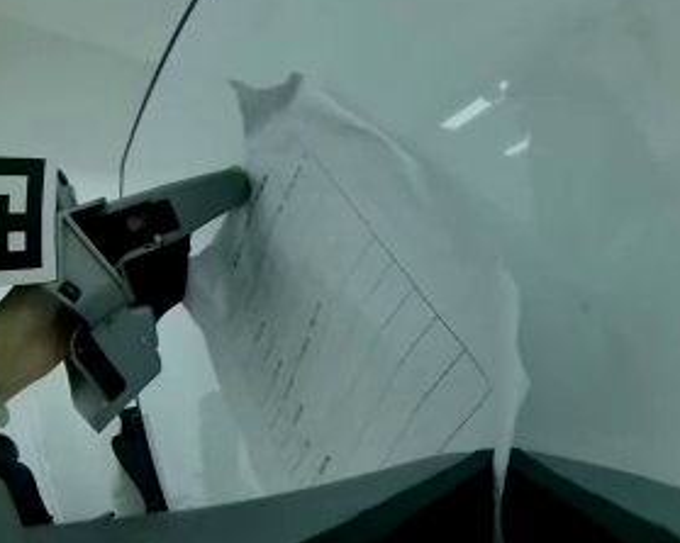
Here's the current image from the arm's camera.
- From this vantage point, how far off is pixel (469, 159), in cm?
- Around 12.3 cm.
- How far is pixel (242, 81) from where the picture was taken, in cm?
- Around 30.0 cm.
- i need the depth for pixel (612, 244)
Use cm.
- Pixel (612, 244) sits about 8.2 cm away.
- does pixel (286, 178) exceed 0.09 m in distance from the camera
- Yes.
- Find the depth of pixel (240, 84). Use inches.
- It's about 11.8 in away.
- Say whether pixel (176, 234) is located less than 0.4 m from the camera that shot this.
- Yes.
